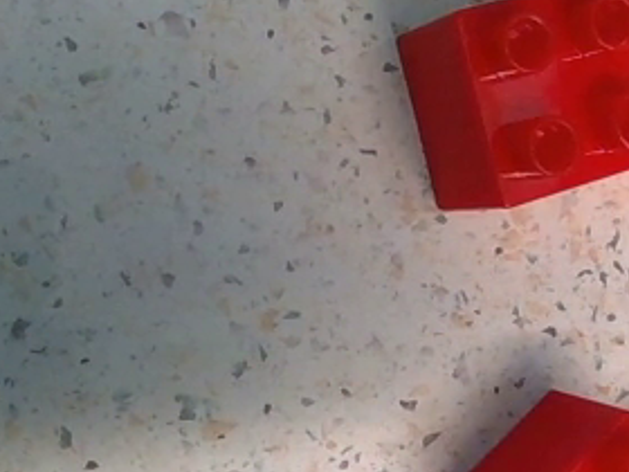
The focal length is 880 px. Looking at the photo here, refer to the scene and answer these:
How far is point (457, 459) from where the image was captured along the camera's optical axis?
0.158 meters

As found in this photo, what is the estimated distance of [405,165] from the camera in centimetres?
15.4

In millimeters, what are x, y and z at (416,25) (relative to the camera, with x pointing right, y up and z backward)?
(17, 37, -155)

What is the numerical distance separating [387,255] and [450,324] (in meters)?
0.017

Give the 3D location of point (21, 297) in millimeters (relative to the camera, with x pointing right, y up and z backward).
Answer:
(-45, -9, -129)

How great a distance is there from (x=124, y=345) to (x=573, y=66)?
0.274ft

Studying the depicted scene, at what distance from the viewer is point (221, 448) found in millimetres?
142

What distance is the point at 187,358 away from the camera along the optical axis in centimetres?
13.9

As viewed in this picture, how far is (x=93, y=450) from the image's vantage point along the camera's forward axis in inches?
5.26

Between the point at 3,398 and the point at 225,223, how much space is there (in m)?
0.044

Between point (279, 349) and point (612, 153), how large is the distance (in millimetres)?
62

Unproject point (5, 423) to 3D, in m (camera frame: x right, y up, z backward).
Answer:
(-0.047, -0.029, -0.128)

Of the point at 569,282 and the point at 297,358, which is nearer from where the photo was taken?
the point at 297,358

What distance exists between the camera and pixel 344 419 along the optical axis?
15.0cm

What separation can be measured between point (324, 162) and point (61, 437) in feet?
0.202

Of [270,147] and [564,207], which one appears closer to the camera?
[270,147]

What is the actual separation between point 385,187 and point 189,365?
0.045 meters

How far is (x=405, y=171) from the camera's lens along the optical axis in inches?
6.07

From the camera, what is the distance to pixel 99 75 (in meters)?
0.133

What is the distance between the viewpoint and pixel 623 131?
0.477 feet
